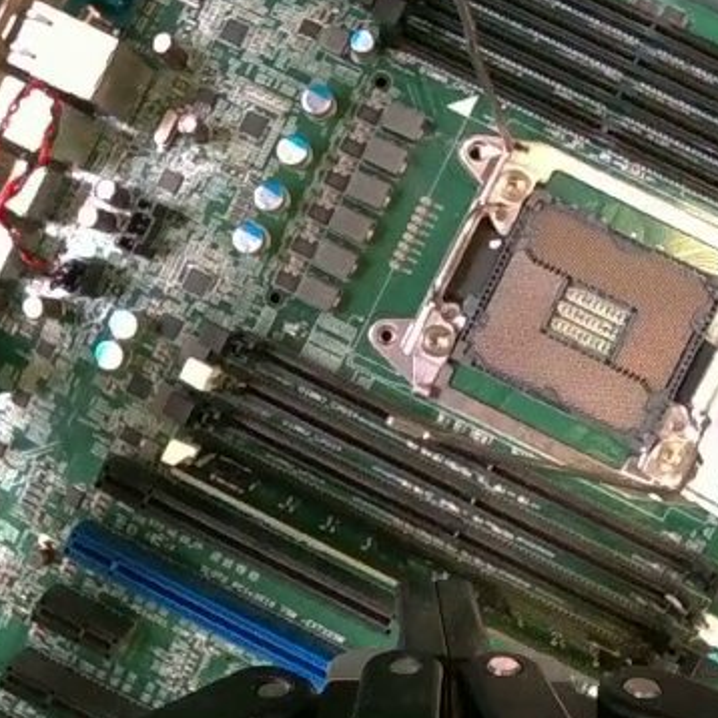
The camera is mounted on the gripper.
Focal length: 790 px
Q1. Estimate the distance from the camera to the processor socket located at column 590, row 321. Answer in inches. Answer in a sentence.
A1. I'd estimate 8.5 inches.

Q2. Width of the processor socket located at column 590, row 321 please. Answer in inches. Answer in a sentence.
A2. My estimate is 2.3 inches.

